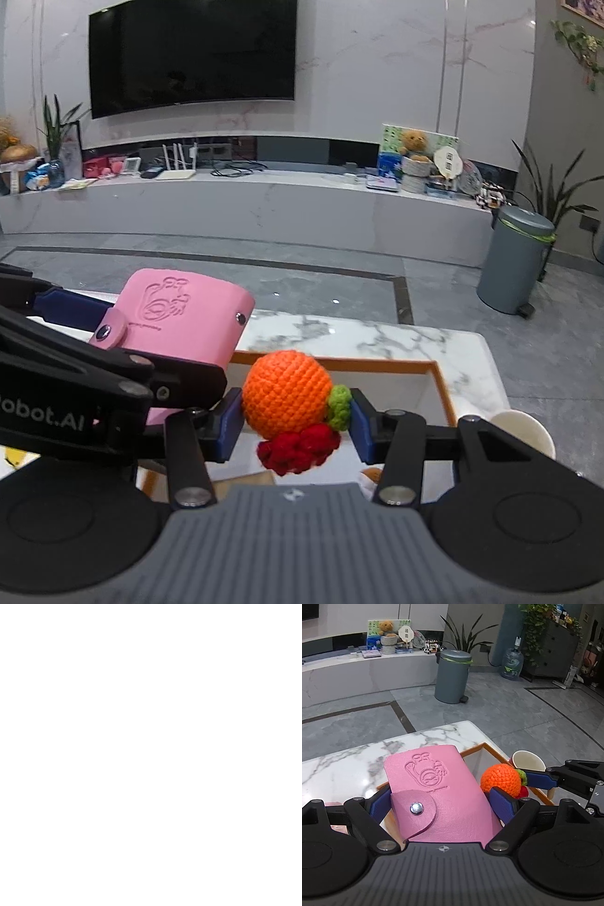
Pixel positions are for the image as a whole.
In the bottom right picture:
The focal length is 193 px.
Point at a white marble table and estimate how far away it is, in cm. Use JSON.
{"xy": [314, 772], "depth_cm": 35.9}
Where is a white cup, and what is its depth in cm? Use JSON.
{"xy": [529, 761], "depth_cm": 38.6}
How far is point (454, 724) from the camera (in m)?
0.571
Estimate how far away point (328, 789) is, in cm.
33.7
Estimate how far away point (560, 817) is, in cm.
7.0
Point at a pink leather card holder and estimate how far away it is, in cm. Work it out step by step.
Position in the image: (440, 790)
Endpoints: (392, 809), (482, 791)
Span in the image = sqrt((482 - 392)**2 + (809 - 791)**2) = 92 px
Actual span ~ 6.5 cm
Depth = focal length * actual span / span in the image = 193 * 6.5 / 92 = 13.6 cm
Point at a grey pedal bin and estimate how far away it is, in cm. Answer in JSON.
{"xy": [453, 675], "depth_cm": 133.1}
